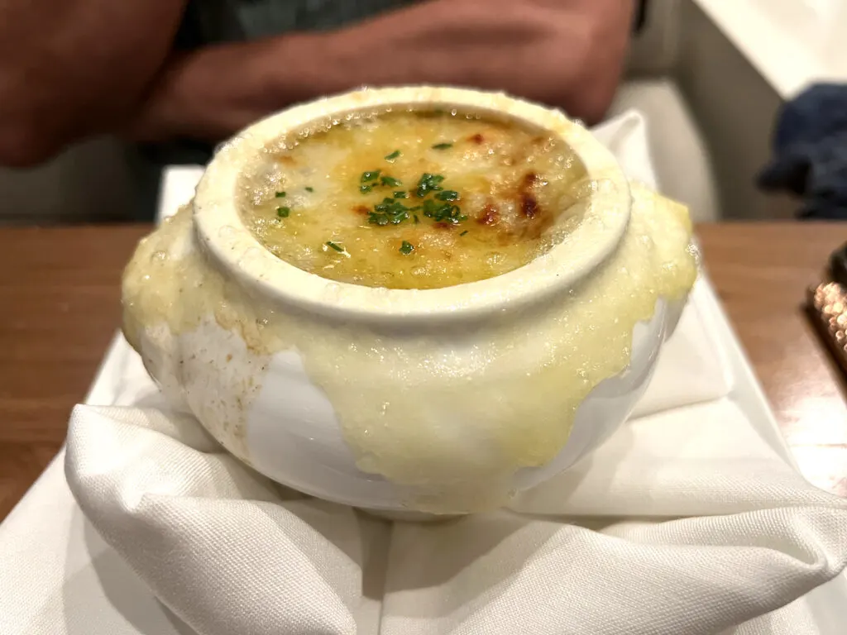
### Judging by depth only, is the french onion soup nearer to the viewer than the point at <516, 433>? Answer in JSON.
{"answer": false}

### What's the camera depth reading for the bowl rim? [centimetres] A rough figure will do. Answer in JSON.
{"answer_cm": 25}

### Tell me the distance from the viewpoint to the point at <809, 408>. [centimetres] A rough figure will do. Answer in JSON.
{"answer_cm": 36}

### What is the depth value of the point at <600, 279>? [centimetres] A rough figure will do. Answer in JSON.
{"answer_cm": 27}

### Tell me the distance between the camera and the point at <357, 397>. [centimetres] A rough figure will do. Answer in JSON.
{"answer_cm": 25}

